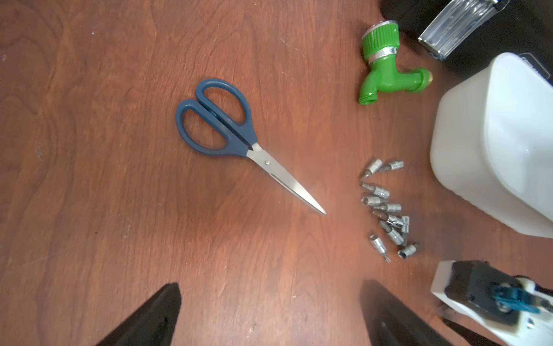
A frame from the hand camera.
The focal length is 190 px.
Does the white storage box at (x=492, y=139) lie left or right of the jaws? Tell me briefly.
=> Should be right.
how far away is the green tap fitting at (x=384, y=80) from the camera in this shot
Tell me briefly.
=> 0.223 m or so.
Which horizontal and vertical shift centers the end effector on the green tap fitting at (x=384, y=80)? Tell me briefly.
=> 0.129 m right and 0.081 m up, then it's aligned.
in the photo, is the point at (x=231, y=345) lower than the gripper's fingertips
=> Yes.
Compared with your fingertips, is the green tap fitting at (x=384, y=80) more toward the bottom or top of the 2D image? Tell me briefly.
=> The green tap fitting at (x=384, y=80) is closer to the top edge than the fingertips.
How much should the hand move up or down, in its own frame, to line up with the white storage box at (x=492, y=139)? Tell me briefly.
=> About 0.032 m up.
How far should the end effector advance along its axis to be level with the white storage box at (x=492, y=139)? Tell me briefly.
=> 0.128 m.
